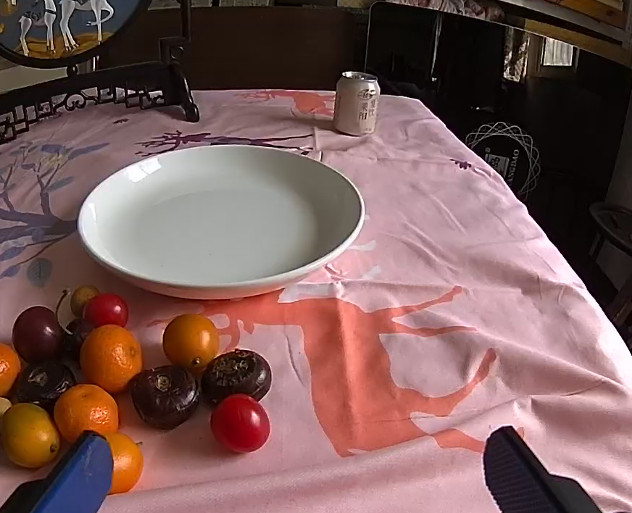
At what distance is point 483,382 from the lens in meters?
0.275

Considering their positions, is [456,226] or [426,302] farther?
[456,226]

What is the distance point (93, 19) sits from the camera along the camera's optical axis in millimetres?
570

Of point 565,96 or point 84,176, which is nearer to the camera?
point 84,176

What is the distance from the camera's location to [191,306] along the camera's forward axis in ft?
1.040

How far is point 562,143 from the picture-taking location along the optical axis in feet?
4.346

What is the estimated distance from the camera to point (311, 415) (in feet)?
0.826

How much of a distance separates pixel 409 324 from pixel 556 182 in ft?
4.444

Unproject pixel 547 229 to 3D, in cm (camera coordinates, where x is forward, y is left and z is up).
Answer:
(147.1, -84.1, 11.7)

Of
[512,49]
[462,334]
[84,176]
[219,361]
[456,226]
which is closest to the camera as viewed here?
[219,361]

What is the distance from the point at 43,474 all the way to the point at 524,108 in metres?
1.501

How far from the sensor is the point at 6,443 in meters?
0.183

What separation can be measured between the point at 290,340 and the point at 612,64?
1543mm

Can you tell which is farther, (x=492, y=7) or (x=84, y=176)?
(x=492, y=7)

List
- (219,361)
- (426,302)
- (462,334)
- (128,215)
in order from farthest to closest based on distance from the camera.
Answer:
(128,215) > (426,302) > (462,334) > (219,361)

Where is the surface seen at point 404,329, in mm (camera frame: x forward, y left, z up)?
(315, -64, -52)

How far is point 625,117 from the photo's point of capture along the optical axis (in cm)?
125.1

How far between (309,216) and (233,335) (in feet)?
0.539

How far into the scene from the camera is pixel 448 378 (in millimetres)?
277

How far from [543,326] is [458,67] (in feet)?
3.749

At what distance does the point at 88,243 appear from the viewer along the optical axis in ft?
1.049

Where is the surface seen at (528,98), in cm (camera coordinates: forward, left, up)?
(126.8, -68.5, 52.7)

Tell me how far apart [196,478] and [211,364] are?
0.070 meters
